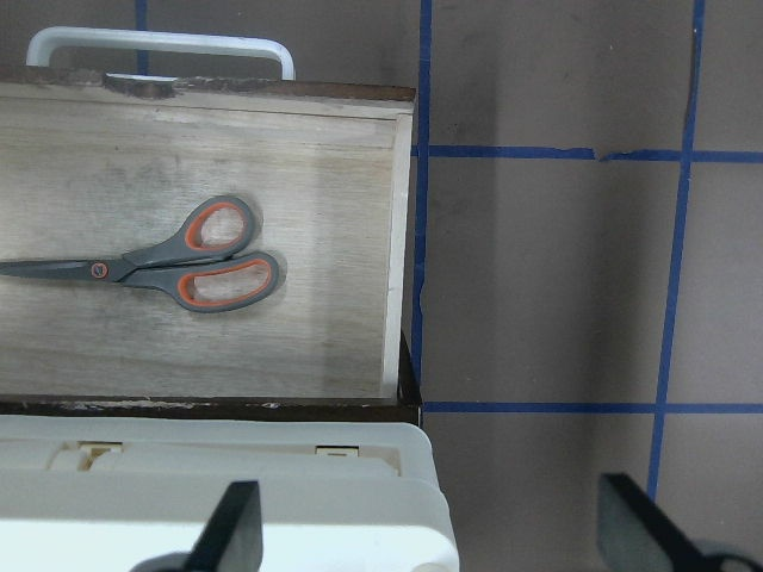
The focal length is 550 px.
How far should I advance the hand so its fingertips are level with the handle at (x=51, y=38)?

approx. 19.7 cm

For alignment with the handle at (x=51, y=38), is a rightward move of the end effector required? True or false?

false

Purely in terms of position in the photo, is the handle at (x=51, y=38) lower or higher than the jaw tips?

higher

